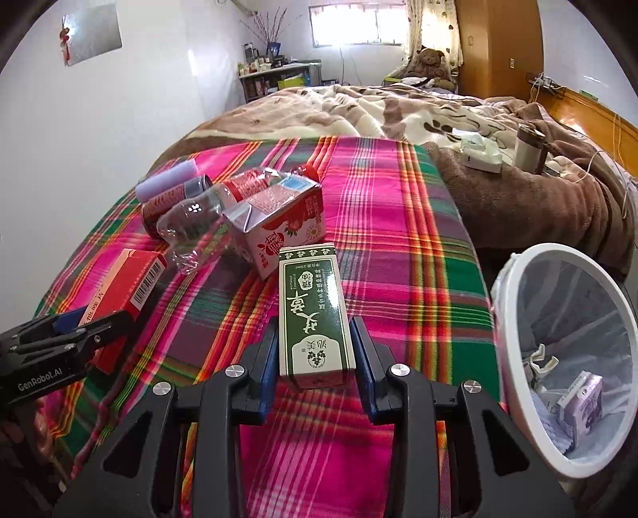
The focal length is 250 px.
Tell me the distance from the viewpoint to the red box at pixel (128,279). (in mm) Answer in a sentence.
I'd estimate 156 millimetres.

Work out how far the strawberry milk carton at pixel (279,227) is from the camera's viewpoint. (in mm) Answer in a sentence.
I'd estimate 171 millimetres.

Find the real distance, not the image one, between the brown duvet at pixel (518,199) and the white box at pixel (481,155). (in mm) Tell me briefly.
About 128 millimetres, straight-line.

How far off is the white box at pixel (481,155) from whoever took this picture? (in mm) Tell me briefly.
Maybe 402 millimetres.

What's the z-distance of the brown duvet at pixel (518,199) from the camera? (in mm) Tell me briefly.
380 millimetres.

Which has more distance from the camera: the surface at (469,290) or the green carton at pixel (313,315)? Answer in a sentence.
It's the surface at (469,290).

